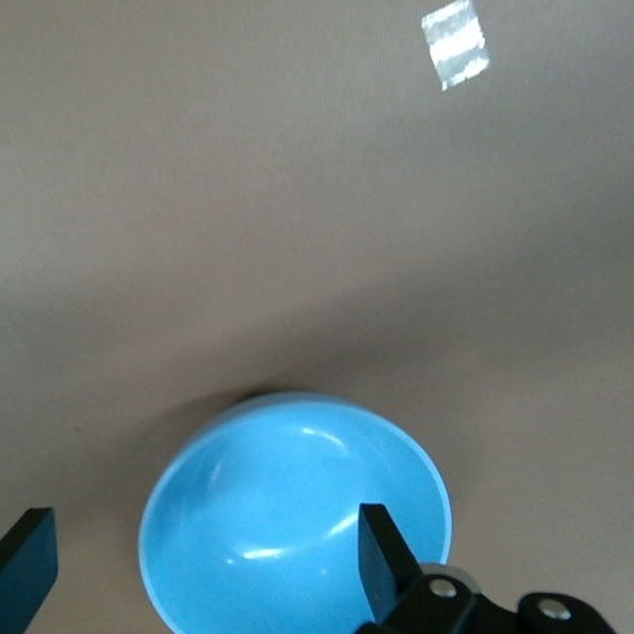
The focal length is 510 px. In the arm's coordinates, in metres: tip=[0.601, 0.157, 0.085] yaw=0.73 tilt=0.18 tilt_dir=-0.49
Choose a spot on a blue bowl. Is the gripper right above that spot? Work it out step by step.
Blue bowl: pixel (247, 540)
Where the gripper would land: (209, 401)
Gap right in the picture: about 0.018 m
Gap up in the picture: about -0.073 m
Picture right, in the arm's axes = (cos(yaw), sin(yaw)) = (cos(0.73), sin(0.73)) = (0.745, 0.667)
Picture up, in the arm's axes = (-sin(yaw), cos(yaw)) = (-0.667, 0.745)
Move = gap right * picture right + gap up * picture up = 0.018 * (0.745, 0.667) + (-0.073) * (-0.667, 0.745) = (0.062, -0.042) m
New position = tip + move = (0.601, 0.157) + (0.062, -0.042) = (0.663, 0.115) m
Length of the move = sqrt(0.062^2 + (-0.042)^2) = 0.075 m
Lined up (within 0.02 m)? 0.075 >= 0.02, so no
